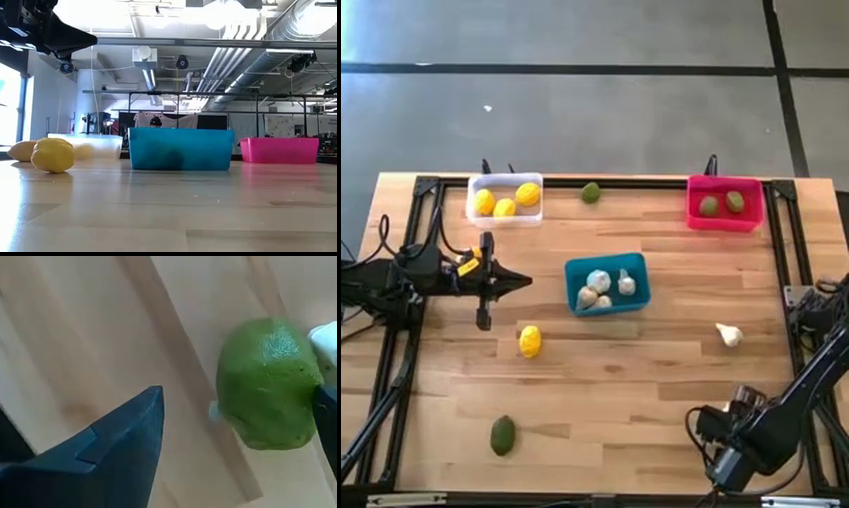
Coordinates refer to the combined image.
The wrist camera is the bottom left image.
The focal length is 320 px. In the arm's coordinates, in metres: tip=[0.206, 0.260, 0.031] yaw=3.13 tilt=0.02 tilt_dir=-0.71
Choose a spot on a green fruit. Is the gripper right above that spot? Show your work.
Green fruit: pixel (268, 395)
Spot straight below the gripper: (246, 396)
Error right in the picture ≈ 0.007 m
Error up in the picture ≈ 0.001 m
Picture right, in the arm's axes = (cos(yaw), sin(yaw)) = (cos(3.13), sin(3.13)) = (-1.000, 0.012)
Picture up, in the arm's axes = (-sin(yaw), cos(yaw)) = (-0.012, -1.000)
Move = error right × picture right + error up × picture up = 0.007 × (-1.000, 0.012) + 0.001 × (-0.012, -1.000) = (-0.007, -0.001) m
Target = tip + move = (0.206, 0.260) + (-0.007, -0.001) = (0.199, 0.259) m
Distance to move = √((-0.007)² + (-0.001)²) = 0.007 m
Lined up (within 0.02 m)? 0.007 < 0.02, so yes
